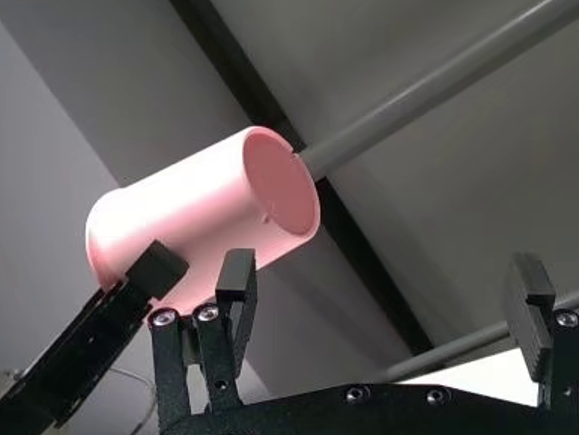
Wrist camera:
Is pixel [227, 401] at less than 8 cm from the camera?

No

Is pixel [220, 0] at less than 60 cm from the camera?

No

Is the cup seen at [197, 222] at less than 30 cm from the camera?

Yes

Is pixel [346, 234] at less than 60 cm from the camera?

No

